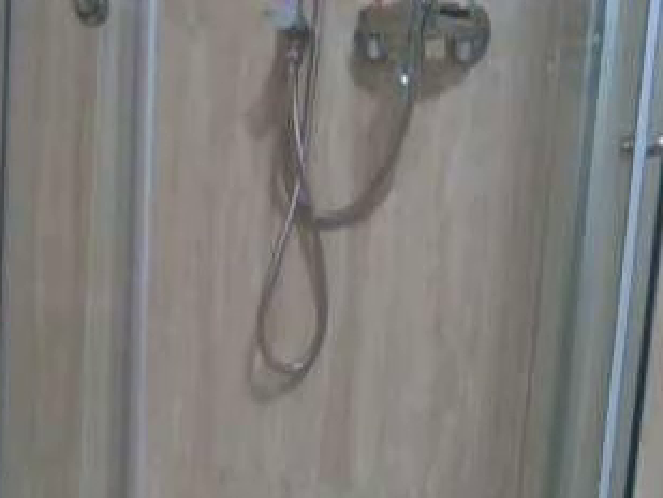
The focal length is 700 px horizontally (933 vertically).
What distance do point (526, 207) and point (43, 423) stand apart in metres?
0.835

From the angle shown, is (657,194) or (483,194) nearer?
(657,194)

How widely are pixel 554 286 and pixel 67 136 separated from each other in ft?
2.687

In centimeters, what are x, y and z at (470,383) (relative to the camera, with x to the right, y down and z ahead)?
(22.4, 16.6, 118.5)

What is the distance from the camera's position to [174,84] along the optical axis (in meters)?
1.245

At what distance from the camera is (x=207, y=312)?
1.233 metres

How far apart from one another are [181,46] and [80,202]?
273mm

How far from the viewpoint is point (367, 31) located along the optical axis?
3.869 feet

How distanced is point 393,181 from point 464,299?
0.185 metres

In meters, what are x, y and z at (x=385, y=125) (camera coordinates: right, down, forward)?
(0.084, -0.150, 1.208)

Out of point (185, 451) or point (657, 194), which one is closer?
point (657, 194)

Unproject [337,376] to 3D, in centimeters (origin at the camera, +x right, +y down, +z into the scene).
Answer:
(1.0, 16.3, 120.8)

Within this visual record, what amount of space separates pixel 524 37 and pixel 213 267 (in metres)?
0.572

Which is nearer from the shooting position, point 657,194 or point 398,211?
point 657,194

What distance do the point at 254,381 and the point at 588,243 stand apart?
0.550 meters

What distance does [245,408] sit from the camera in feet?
4.016

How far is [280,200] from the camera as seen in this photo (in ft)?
4.012

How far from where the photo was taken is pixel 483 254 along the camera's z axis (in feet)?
3.897

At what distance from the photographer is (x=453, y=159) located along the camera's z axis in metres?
1.196

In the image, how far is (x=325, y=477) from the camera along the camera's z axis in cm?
120.7

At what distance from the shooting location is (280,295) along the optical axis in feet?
4.004
